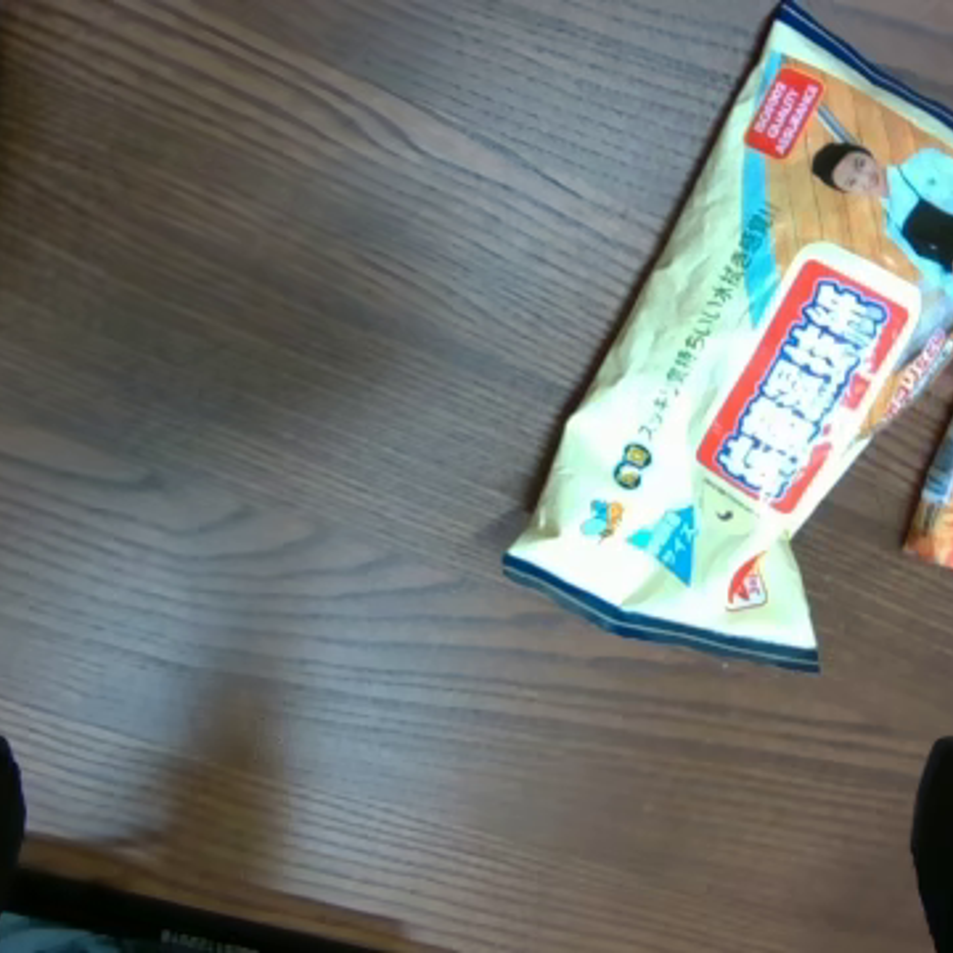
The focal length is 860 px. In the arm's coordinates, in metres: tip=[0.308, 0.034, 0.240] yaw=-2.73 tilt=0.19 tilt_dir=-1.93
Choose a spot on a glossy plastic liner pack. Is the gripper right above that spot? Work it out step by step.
Glossy plastic liner pack: pixel (861, 239)
Where the gripper would land: (369, 363)
Error right in the picture: about 0.173 m
Error up in the picture: about 0.048 m
Picture right, in the arm's axes = (cos(yaw), sin(yaw)) = (cos(-2.73), sin(-2.73)) = (-0.916, -0.400)
Picture up, in the arm's axes = (-sin(yaw), cos(yaw)) = (0.400, -0.916)
Move = error right * picture right + error up * picture up = 0.173 * (-0.916, -0.400) + 0.048 * (0.400, -0.916) = (-0.139, -0.113) m
Goal = tip + move = (0.308, 0.034) + (-0.139, -0.113) = (0.169, -0.079) m
Length of the move = sqrt((-0.139)^2 + (-0.113)^2) = 0.179 m
Lined up (within 0.02 m)? 0.179 >= 0.02, so no
